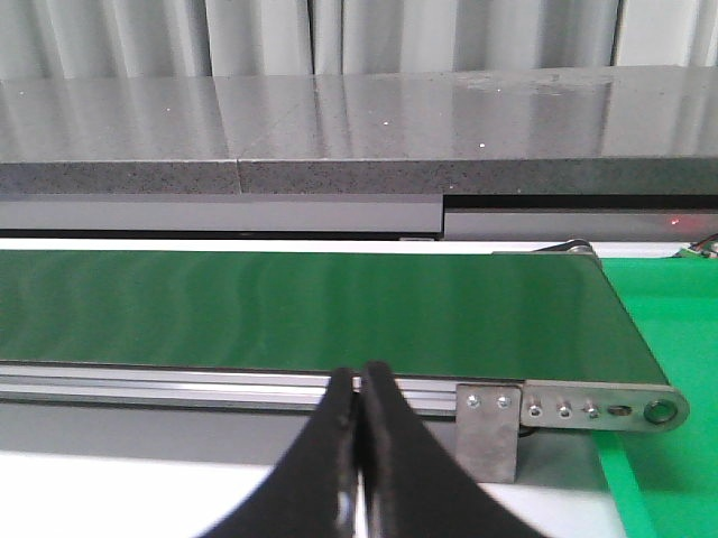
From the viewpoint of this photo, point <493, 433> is 300 mm away.
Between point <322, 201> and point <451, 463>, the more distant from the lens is point <322, 201>.
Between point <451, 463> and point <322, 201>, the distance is 538 mm.
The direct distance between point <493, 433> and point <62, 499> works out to 252 mm.
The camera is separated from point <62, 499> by 324 mm.
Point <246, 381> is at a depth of 318 mm.
